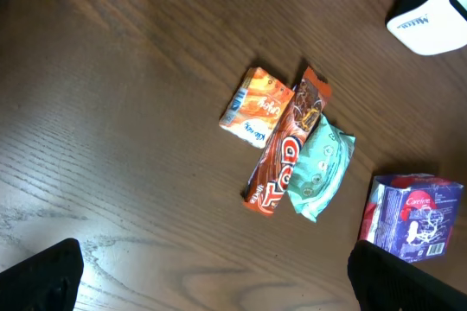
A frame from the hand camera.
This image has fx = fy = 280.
> For alignment with the white barcode scanner at (435, 25), how much vertical motion in the tool frame does the gripper need in m? Round it.
0.07m up
> Work out how far left or right the packet at (268, 181) is from the claw. I need it in m. Round it.
0.06m to the right
